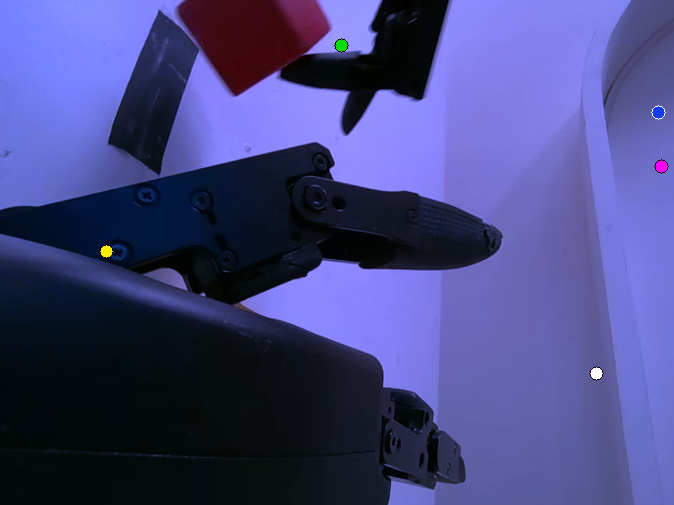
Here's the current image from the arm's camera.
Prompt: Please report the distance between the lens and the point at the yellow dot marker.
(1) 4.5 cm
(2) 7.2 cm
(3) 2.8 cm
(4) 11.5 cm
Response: (2) 7.2 cm

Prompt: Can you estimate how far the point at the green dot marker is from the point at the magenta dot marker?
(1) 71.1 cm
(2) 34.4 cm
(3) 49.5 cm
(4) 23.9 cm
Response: (1) 71.1 cm

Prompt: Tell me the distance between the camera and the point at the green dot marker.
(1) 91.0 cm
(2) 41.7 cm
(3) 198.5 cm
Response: (2) 41.7 cm

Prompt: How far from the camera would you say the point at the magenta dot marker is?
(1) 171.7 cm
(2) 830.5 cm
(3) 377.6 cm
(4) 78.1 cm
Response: (4) 78.1 cm

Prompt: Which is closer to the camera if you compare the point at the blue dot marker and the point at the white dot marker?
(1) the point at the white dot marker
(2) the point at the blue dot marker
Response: (1) the point at the white dot marker

